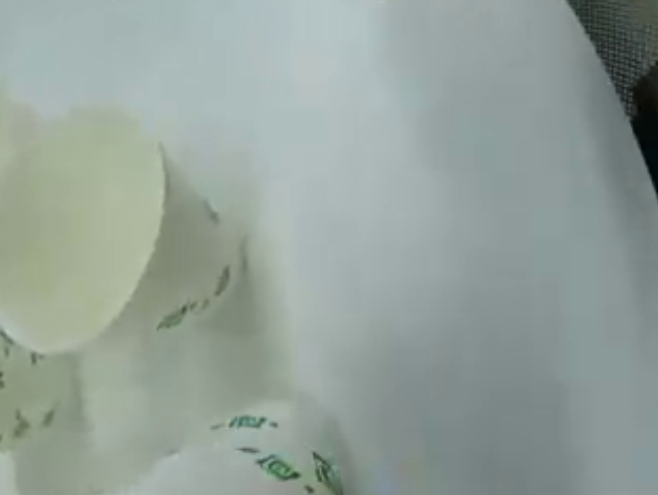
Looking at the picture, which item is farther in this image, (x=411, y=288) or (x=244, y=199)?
(x=244, y=199)

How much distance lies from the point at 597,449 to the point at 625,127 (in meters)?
0.144

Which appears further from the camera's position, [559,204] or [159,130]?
[159,130]

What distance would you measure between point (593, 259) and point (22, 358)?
24.2cm

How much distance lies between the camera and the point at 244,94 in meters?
0.207

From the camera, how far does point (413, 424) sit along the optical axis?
160 millimetres

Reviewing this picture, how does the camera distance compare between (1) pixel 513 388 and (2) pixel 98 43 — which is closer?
(1) pixel 513 388

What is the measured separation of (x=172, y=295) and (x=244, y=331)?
5.5 centimetres

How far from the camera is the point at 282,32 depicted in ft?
0.697

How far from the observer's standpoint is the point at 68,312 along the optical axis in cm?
11.2

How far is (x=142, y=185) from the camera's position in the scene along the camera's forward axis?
117 mm

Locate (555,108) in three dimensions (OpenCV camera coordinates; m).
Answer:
(0.100, -0.066, 0.179)

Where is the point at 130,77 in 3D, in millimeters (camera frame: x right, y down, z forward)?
(-112, -100, 226)

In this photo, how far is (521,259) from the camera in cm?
16.7

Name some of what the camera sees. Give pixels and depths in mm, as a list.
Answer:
- round white table (455, 229): 174 mm

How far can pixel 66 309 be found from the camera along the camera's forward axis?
112mm

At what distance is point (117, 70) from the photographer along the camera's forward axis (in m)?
0.230
